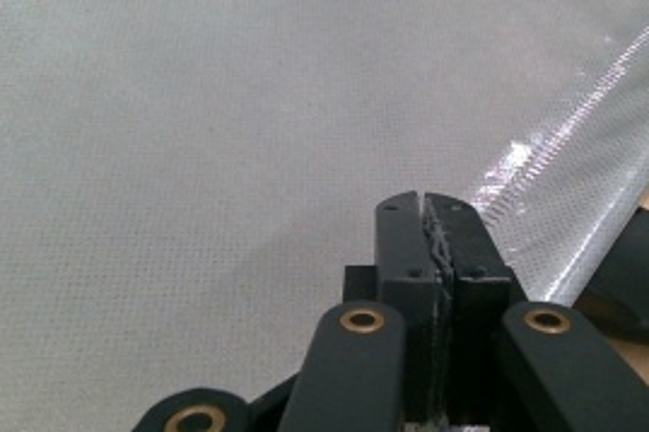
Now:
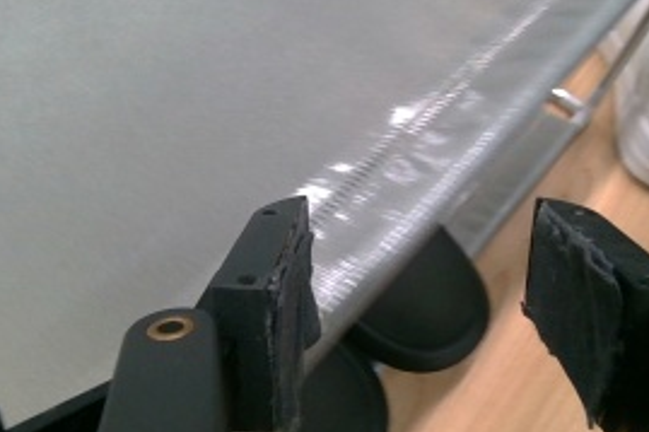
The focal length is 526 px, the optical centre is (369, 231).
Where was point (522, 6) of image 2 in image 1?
[632, 26]
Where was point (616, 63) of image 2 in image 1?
out of view
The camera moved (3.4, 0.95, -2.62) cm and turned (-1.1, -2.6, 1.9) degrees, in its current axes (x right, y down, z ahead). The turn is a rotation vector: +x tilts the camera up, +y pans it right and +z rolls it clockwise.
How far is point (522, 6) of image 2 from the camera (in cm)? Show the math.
Match in image 1: (632, 26)
Lens distortion: small
With the camera's turn undone = (632, 26) rotated by (1.1, 2.6, -1.9) degrees = (657, 0)
Shift in x = 657 − 522 = 135 px
Pixels from centre = 657 − 369 = 288 px
Depth = (focal length × move right − pixels from centre × move ahead) ÷ shift = (526 × 3.4 − 288 × (-2.62)) ÷ 135 = (1788.4 − (-754.56)) ÷ 135 = 2542.96 ÷ 135 = 18.8 cm
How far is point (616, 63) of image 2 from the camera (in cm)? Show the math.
Match in image 1: out of view, so can't triangulate
Depth by eye ≈ 38.1 cm
